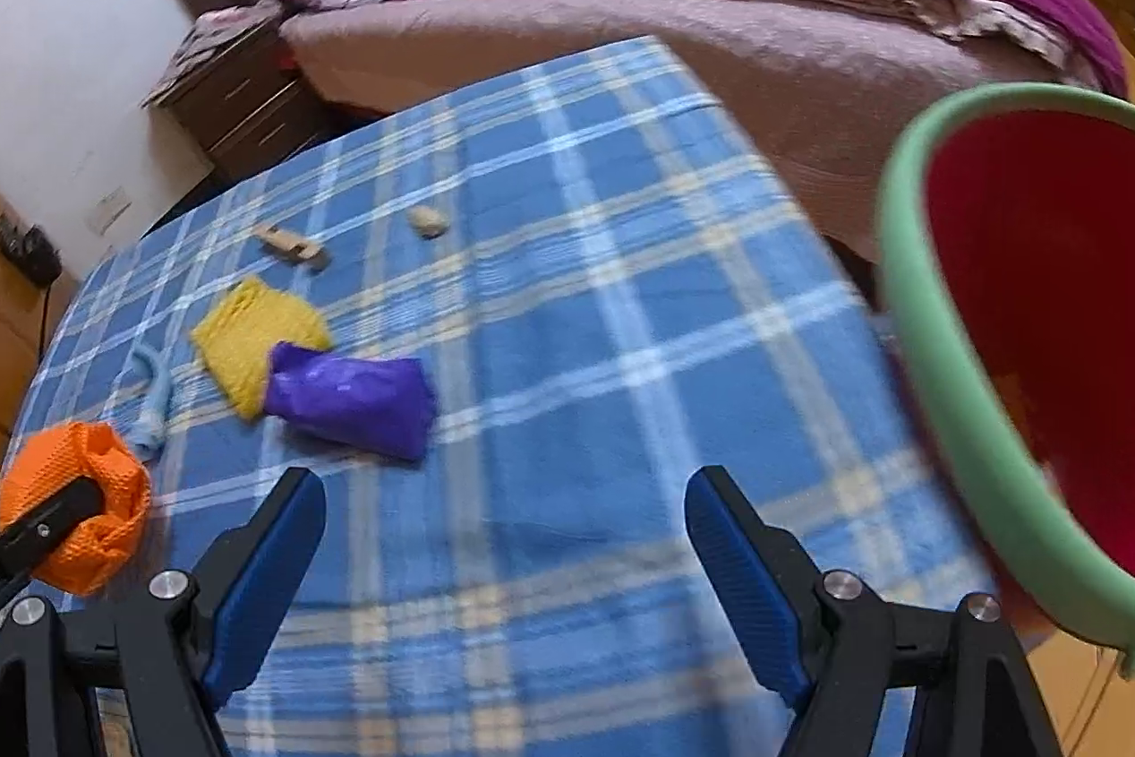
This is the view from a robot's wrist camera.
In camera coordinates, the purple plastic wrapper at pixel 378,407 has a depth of 7 inches.
